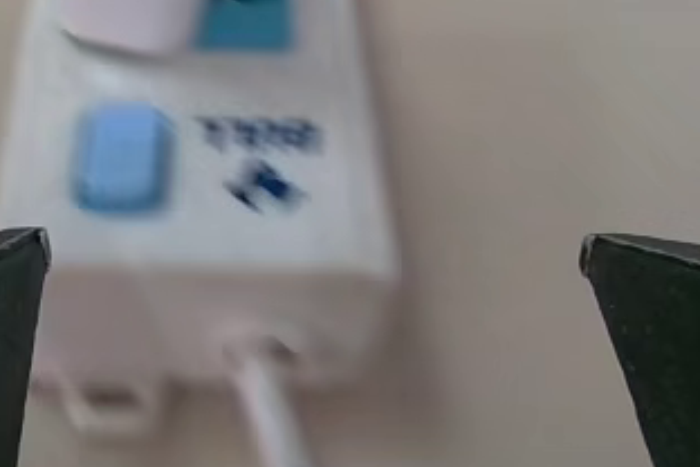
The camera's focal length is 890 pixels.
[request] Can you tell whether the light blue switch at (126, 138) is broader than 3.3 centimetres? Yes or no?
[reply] no
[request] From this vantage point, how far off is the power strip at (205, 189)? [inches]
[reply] Estimated at 5.3 inches.
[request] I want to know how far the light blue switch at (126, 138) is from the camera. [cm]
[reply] Depth: 13.6 centimetres.
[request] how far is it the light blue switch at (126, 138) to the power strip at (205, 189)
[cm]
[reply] I'd say 1.5 centimetres.
